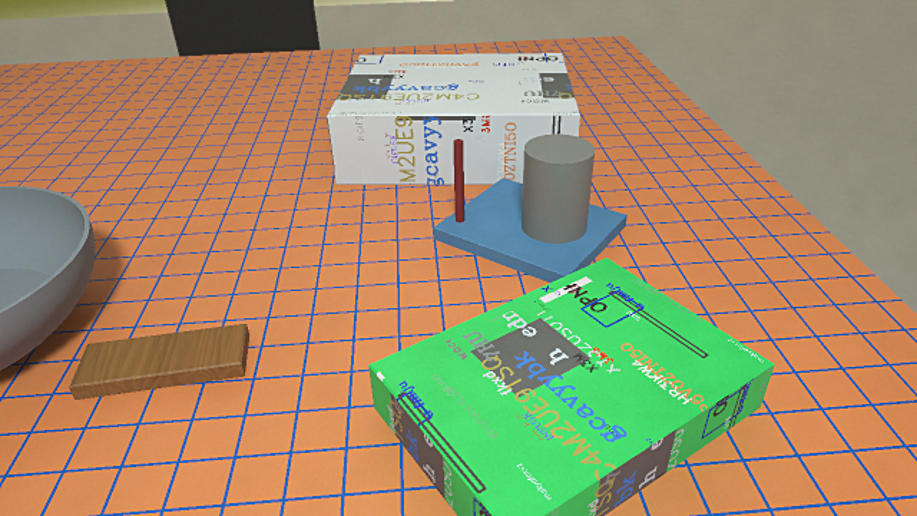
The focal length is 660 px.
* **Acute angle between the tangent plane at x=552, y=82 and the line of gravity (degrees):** 90
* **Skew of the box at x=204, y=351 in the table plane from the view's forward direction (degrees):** 80
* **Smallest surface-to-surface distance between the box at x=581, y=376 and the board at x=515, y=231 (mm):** 16
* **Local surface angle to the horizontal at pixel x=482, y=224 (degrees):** 0
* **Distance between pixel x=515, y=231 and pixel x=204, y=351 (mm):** 174
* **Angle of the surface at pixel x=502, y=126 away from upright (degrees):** 0
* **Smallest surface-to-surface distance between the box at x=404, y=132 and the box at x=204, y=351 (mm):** 153
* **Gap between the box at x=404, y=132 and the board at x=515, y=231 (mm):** 4
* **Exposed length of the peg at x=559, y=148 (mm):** 48
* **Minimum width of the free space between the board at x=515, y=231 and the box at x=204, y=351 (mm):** 118
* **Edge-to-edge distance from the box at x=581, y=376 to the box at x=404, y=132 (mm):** 121
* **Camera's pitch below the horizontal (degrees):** 34
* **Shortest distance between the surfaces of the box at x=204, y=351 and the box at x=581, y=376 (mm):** 62
